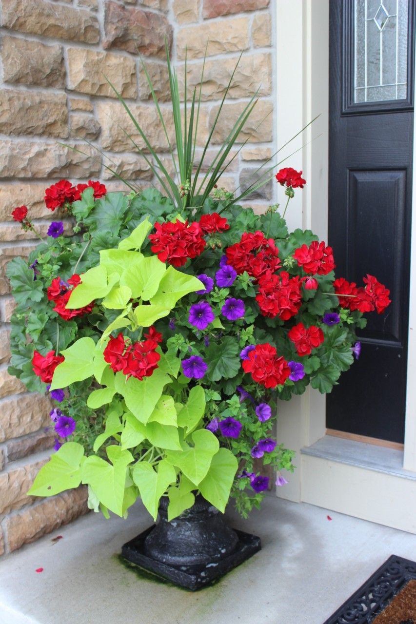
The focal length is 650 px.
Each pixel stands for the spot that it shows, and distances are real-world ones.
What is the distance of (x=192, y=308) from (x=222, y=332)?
0.16 m

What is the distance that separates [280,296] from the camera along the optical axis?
1746 millimetres

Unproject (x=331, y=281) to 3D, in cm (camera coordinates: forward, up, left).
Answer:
(199, 9, -38)

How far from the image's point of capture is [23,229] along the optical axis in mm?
2061

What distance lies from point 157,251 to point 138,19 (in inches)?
47.6

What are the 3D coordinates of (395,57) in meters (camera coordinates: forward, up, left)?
(2.22, 0.86, -0.64)

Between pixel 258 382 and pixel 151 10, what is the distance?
1579 millimetres

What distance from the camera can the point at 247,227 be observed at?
1.99 metres

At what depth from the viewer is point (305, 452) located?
96.4 inches

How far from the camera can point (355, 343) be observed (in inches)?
84.7

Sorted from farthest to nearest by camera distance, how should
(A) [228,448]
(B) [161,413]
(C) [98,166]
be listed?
(C) [98,166] → (A) [228,448] → (B) [161,413]

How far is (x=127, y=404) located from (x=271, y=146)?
47.1 inches

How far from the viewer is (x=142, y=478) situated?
1734 millimetres

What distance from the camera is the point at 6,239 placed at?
209 cm

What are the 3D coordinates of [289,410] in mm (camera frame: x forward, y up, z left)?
(2453, -371, -308)

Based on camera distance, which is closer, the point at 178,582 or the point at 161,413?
the point at 161,413

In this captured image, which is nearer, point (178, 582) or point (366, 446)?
point (178, 582)

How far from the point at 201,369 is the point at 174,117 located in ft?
2.78

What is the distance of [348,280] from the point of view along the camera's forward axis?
245 cm

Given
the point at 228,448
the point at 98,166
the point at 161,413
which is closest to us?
the point at 161,413

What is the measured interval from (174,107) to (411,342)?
3.57 feet

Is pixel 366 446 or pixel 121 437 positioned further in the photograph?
pixel 366 446

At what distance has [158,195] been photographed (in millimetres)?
2041
